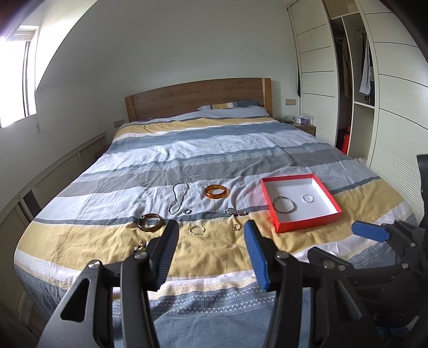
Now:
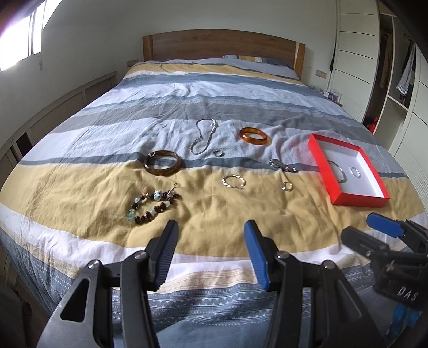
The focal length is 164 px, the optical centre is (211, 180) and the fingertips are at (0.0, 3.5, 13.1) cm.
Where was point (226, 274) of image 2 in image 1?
[187, 285]
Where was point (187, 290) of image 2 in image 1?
[165, 296]
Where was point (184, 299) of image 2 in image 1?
[165, 301]
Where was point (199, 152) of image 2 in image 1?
[174, 212]
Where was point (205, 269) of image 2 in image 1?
[175, 284]
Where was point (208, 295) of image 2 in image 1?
[178, 298]
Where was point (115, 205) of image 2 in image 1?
[122, 252]
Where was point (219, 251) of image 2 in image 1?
[186, 273]
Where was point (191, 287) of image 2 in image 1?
[168, 294]
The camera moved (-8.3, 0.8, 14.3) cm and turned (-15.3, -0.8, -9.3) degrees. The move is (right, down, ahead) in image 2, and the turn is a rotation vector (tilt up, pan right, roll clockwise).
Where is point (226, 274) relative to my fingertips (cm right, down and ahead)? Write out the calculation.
Match in image 1: (187, 285)
Lens distortion: too large to triangulate
Estimated depth ≈ 15.7 cm
Right of the camera ≈ 1.7 cm
Down from the camera ≈ 10.2 cm
Offset = (right, down, depth) − fingertips = (1.7, 10.2, 15.7) − (0.0, 3.5, 13.1) = (1.7, 6.7, 2.6) cm
Would the fingertips close on that exact spot? no
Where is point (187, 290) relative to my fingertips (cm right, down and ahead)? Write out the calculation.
Match in image 1: (165, 296)
Lens distortion: too large to triangulate
Estimated depth ≈ 14.2 cm
Right of the camera ≈ -2.6 cm
Down from the camera ≈ 11.5 cm
Offset = (right, down, depth) − fingertips = (-2.6, 11.5, 14.2) − (0.0, 3.5, 13.1) = (-2.6, 8.0, 1.1) cm
Would the fingertips close on that exact spot? no
